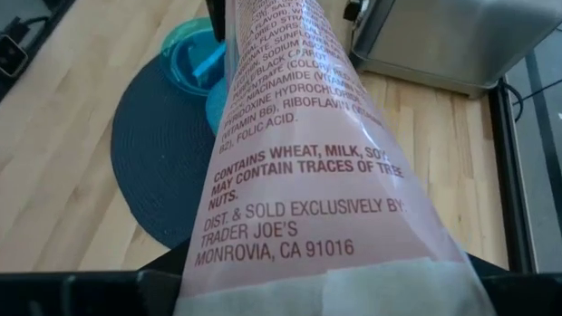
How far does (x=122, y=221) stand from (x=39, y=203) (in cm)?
10.4

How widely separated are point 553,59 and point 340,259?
268.4 centimetres

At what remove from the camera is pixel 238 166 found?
0.223ft

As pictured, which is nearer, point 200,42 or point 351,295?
point 351,295

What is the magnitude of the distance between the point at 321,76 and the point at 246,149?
2.9 cm

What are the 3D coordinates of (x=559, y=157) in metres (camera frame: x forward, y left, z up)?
(1.616, -1.530, 0.005)

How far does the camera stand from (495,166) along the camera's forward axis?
1.531 ft

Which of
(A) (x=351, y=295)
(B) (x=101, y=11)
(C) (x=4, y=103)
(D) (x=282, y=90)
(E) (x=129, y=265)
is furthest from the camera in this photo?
(B) (x=101, y=11)

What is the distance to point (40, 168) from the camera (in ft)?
1.21

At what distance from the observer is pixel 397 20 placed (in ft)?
1.33

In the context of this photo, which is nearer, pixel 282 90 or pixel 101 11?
pixel 282 90

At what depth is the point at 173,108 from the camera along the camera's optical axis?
428mm

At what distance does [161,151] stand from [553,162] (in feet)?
6.66

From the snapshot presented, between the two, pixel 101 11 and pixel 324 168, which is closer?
pixel 324 168

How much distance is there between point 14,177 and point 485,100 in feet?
2.38

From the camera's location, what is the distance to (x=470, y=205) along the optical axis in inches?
17.00

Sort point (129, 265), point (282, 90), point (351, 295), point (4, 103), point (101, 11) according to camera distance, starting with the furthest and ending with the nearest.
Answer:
point (101, 11) > point (4, 103) > point (129, 265) > point (282, 90) > point (351, 295)

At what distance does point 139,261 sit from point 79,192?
0.12m

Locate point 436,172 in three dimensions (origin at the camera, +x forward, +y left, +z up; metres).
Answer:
(0.446, -0.236, -0.022)

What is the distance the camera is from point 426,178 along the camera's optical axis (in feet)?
1.44

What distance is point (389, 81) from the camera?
509 mm

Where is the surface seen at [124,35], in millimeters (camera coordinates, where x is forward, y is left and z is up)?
(477, 258, 202)

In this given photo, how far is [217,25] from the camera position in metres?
0.33
